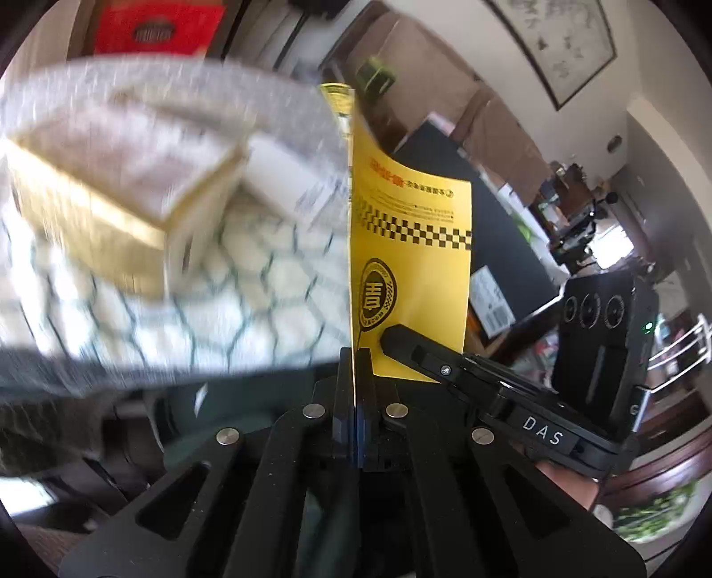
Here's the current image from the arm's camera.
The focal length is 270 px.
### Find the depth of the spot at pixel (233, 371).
12.0 cm

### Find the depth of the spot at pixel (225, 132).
20.3 cm

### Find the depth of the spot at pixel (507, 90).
121.8 cm

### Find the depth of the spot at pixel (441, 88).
88.7 cm

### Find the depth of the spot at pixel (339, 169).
26.8 cm

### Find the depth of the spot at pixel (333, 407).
8.1 cm

